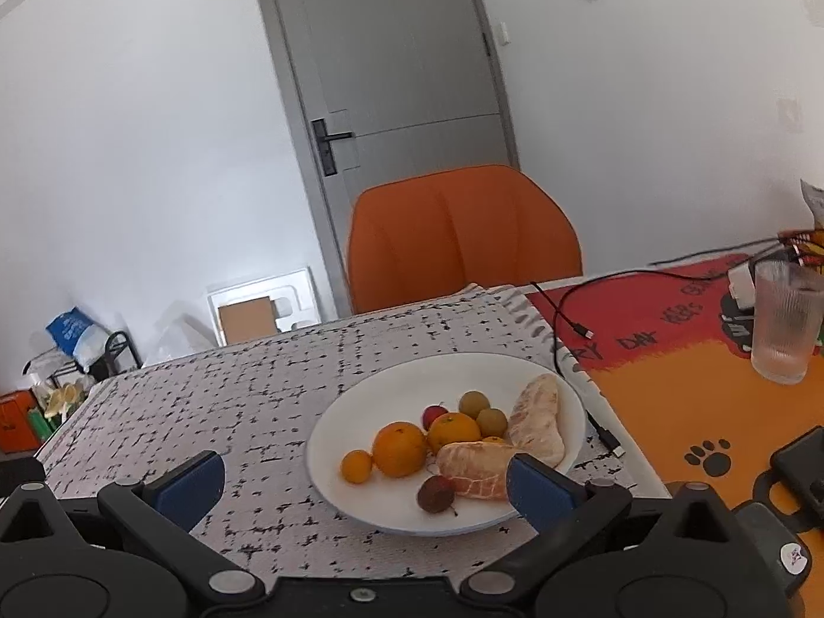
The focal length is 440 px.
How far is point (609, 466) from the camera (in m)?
0.278
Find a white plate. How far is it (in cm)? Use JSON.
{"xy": [350, 427], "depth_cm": 36.5}
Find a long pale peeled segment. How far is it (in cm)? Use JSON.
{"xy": [538, 427], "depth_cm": 29.6}
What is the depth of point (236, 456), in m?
0.398
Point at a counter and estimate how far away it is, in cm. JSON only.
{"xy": [244, 408], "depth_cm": 46.8}
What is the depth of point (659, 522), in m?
0.066
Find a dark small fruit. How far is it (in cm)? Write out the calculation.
Position in the image: (434, 495)
Edge pixels: (426, 512), (447, 478)
Span in pixels = √((447 - 426)² + (512 - 478)²) = 40 px
Actual span ≈ 2.6 cm
Distance from the camera = focal length × actual span / span in pixels = 440 × 2.6 / 40 = 28.6 cm
